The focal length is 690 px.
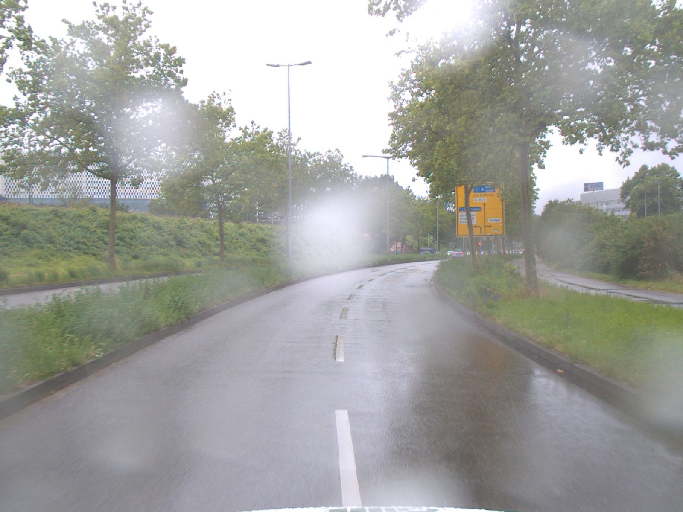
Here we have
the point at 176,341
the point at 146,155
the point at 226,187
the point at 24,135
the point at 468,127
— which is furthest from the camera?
the point at 226,187

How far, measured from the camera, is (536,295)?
17392 mm

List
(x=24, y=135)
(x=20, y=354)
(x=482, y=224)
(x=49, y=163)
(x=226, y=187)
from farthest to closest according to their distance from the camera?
1. (x=226, y=187)
2. (x=482, y=224)
3. (x=24, y=135)
4. (x=49, y=163)
5. (x=20, y=354)

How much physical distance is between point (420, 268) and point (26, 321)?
3517 centimetres

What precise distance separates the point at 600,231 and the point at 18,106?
31565 mm

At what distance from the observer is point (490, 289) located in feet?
64.2

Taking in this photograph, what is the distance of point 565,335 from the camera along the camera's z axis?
10214 mm

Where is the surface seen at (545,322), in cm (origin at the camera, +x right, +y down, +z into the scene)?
(355, 111, 1195)

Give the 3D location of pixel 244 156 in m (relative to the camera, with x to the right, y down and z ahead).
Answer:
(-6.50, -6.41, 46.44)

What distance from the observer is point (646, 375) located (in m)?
7.40

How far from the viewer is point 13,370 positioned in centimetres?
663

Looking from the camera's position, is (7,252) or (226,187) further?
(7,252)

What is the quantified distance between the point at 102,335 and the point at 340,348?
3481 millimetres

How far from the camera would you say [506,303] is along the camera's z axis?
54.1ft

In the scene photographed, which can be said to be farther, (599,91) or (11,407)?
(599,91)

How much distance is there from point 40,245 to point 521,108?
47309mm

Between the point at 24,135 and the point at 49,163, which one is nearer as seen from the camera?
the point at 49,163

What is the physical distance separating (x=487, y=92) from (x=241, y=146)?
111 feet

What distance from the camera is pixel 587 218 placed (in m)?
45.8

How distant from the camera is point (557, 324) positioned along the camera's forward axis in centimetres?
1141

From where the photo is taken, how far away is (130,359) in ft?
31.2

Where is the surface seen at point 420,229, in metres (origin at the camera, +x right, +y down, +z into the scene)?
(4.85, -1.55, 42.17)

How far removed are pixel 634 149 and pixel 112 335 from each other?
49.6ft
